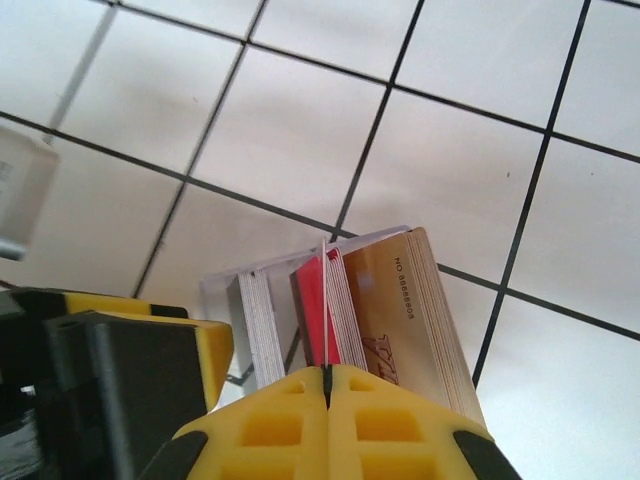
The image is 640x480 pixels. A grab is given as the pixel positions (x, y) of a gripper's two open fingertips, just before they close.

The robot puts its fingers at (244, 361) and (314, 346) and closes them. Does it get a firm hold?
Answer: Yes

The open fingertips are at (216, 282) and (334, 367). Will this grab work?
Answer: Yes

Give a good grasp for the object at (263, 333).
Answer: [[239, 329], [307, 314]]

